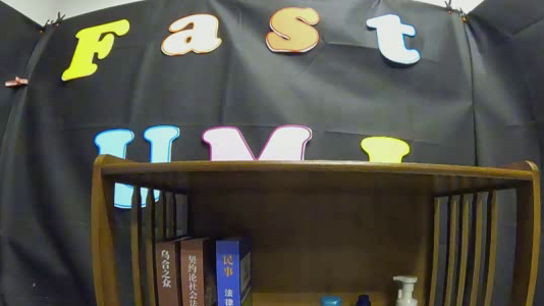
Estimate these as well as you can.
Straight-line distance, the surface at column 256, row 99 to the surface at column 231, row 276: 696 mm.
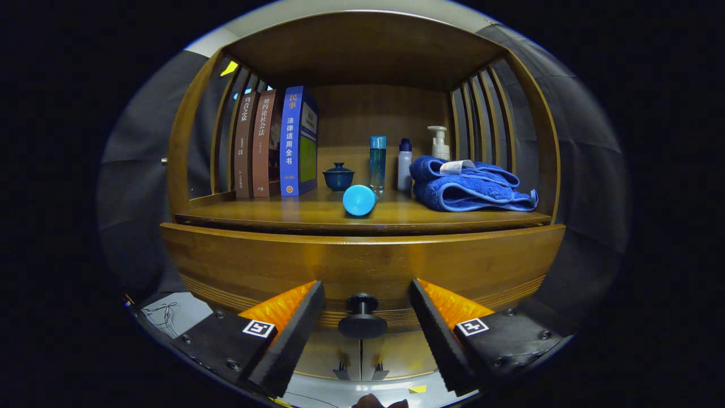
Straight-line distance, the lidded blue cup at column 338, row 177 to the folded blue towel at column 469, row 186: 283 mm.
